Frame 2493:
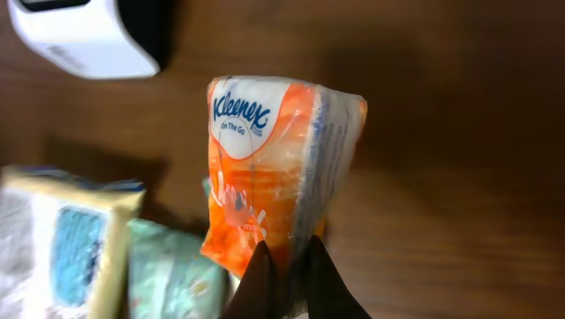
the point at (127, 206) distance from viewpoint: 19.7 cm
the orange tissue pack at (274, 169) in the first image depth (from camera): 8.2 cm
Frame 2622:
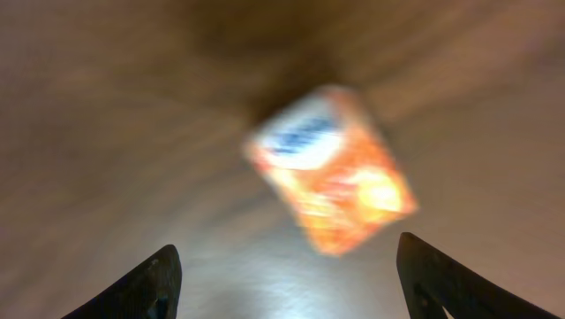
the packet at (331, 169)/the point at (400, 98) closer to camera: The packet at (331, 169)
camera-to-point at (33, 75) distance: 14.4 cm
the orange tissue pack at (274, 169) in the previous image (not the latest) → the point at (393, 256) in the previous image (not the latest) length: 12.9 cm
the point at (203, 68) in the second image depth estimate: 15.1 cm
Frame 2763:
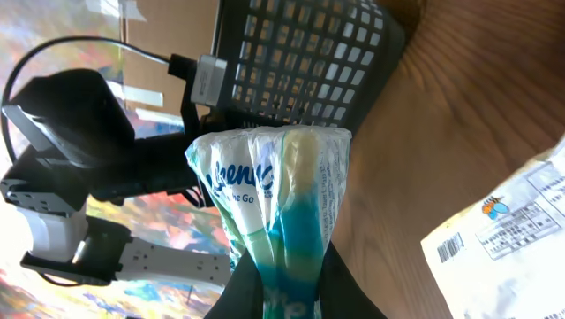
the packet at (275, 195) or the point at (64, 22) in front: The packet at (275, 195)
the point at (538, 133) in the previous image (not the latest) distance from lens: 17.6 cm
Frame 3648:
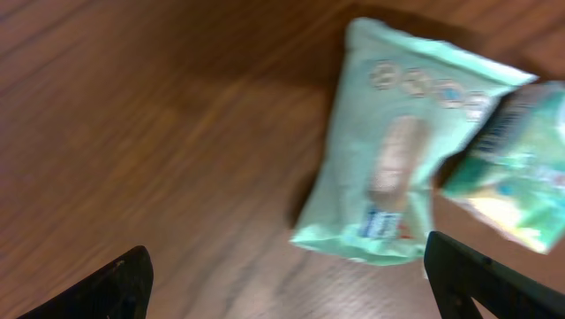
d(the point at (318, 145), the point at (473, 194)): 8.7 cm
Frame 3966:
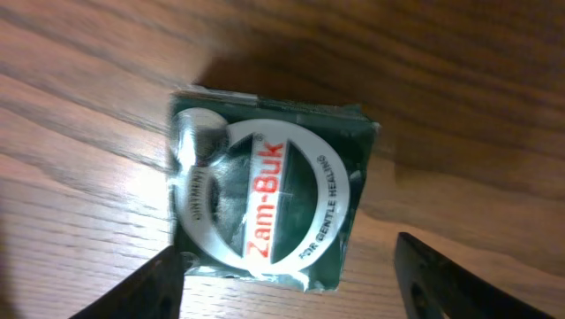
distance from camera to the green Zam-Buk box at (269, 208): 8.2 cm
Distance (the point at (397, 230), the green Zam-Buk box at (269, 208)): 7.3 cm
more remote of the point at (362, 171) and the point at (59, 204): The point at (59, 204)
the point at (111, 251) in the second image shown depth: 16.6 cm
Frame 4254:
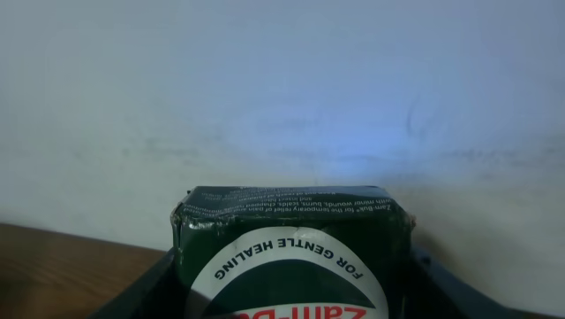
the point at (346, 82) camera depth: 16.8 cm
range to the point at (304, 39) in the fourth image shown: 15.9 cm
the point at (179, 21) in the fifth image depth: 9.6 cm
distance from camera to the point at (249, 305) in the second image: 18.1 cm
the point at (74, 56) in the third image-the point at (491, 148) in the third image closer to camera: The point at (491, 148) in the third image
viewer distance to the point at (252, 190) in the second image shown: 16.7 cm
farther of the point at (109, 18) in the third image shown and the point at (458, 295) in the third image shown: The point at (109, 18) in the third image shown
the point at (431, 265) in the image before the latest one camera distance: 7.1 cm
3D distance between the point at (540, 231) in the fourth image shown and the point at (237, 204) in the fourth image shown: 16.4 cm
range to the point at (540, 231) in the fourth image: 14.8 cm
